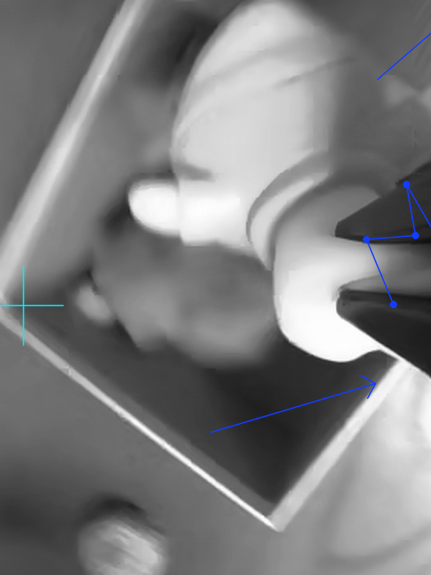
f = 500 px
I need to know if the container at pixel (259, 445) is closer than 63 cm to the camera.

Yes

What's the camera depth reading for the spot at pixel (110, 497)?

Its depth is about 37.8 cm.

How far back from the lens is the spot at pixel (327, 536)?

I'd estimate 33.8 cm.

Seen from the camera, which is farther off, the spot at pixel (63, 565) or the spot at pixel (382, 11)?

The spot at pixel (63, 565) is deeper.

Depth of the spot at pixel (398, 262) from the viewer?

Depth: 8.1 cm.

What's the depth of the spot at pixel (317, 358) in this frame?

Somewhere near 31.8 cm.

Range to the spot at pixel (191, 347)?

34.2 cm.

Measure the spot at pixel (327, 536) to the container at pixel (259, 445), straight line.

I get 10.7 cm.

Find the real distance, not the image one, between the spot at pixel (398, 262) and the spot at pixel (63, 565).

Estimated: 41.9 cm.

